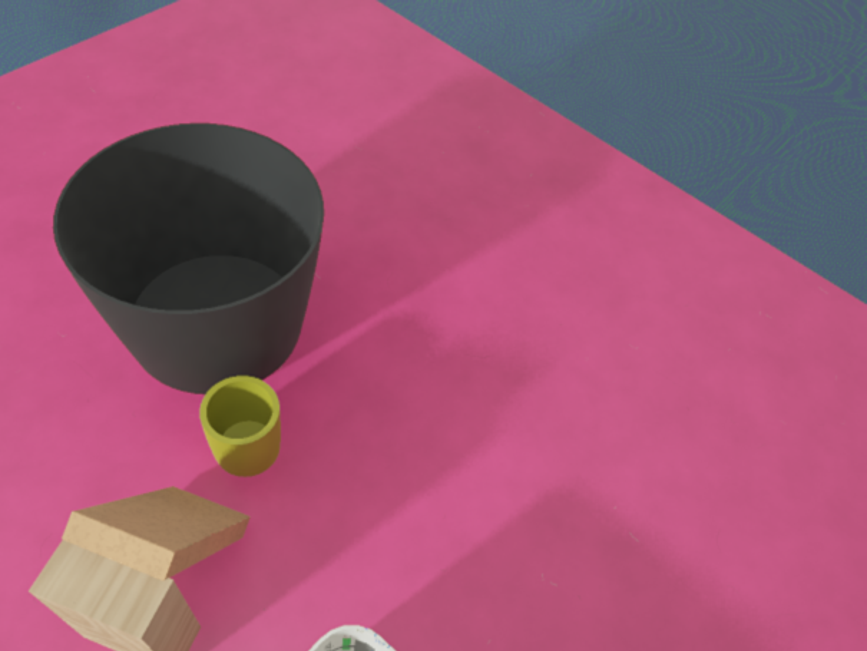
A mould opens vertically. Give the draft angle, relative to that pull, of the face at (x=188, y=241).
~10 deg

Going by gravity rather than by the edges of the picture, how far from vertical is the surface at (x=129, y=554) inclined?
~59 deg

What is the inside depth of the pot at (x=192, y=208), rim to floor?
~12.8 cm

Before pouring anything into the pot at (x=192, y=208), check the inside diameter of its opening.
~17.6 cm

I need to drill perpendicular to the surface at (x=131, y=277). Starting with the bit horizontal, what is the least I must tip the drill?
~10 deg

